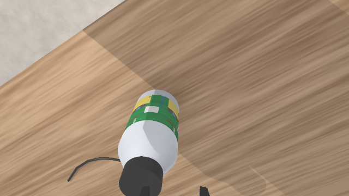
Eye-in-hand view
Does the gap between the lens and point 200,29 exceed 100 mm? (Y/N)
Y

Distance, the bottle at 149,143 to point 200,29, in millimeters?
126 mm

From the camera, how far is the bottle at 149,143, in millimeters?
176 mm

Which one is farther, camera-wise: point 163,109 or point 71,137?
point 71,137

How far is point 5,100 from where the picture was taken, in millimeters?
272 mm

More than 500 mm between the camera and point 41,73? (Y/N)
N

